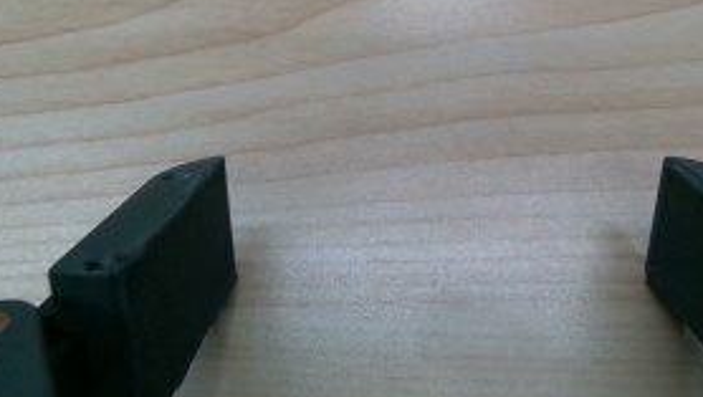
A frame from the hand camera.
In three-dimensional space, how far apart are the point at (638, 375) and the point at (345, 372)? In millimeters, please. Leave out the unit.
51
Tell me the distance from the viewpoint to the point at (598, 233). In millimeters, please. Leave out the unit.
104
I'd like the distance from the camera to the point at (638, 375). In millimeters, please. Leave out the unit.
93
